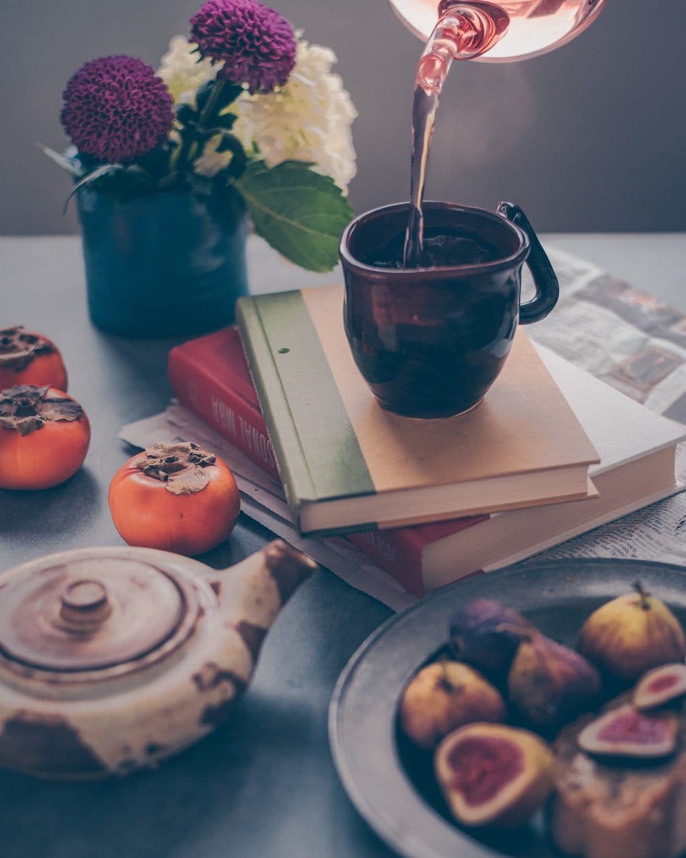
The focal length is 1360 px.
1. What is the maximum extent of the tea inside mug at (435, 250)? Answer in metres.
0.069
2. Does the blue ceramic vase fit in 0.2 m of space side to side? Answer yes or no.
yes
3. How wide should I open the fingers to get around the dark brown ceramic mug at (440, 304)? Answer in metres.
0.110
4. how far away is the dark brown ceramic mug at (440, 304) from the red hardcover book at (222, 391)
Answer in metres.
0.179
5. How about the green hardcover book at (394, 448), does it exceed 0.22 m across? Answer yes or no.
no
6. The blue ceramic vase or the dark brown ceramic mug at (440, 304): which one is nearer the camera?
dark brown ceramic mug
7. I want to know how far the tea inside mug at (435, 250) is from the camera. Answer in metres.
0.671
